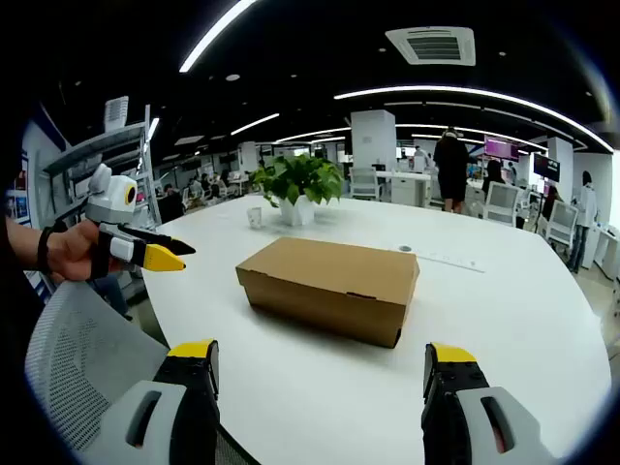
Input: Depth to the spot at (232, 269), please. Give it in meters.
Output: 0.54 meters.
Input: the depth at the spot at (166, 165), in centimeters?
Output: 460 centimeters.
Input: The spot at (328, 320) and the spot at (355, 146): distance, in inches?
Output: 230 inches.
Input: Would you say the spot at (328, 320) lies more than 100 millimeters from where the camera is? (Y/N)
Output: Y.
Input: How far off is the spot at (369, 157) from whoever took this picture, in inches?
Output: 203 inches.
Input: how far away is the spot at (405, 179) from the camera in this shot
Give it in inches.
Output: 113 inches.
